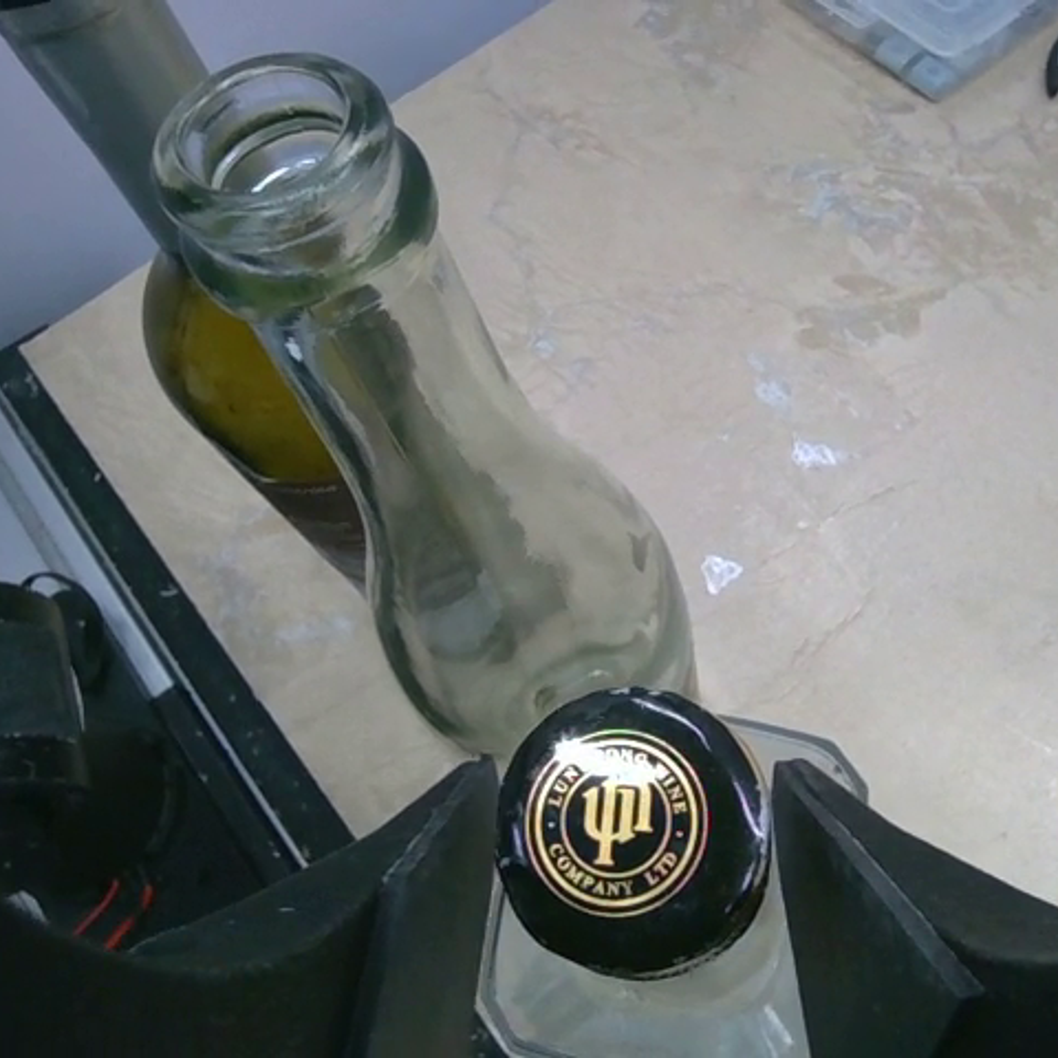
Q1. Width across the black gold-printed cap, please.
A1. 2.7 centimeters.

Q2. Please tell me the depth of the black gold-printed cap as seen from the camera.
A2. 9.4 centimeters.

